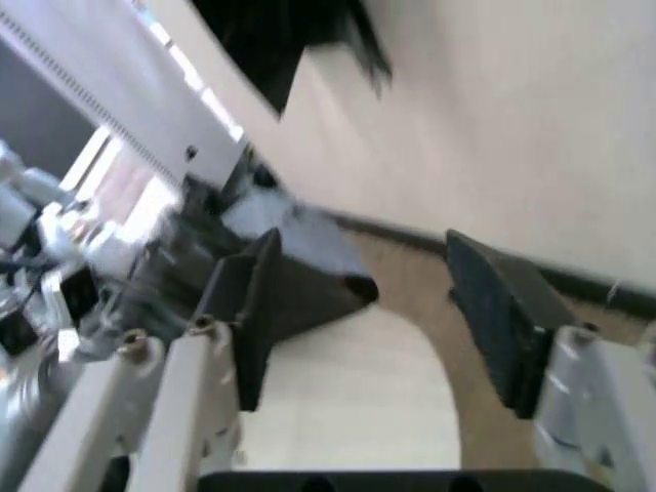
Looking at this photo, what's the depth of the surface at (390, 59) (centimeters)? 40
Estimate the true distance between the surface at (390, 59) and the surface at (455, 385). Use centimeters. 42
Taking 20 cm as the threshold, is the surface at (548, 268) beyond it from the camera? Yes
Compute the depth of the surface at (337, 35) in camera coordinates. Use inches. 16
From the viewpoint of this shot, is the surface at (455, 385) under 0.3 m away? No
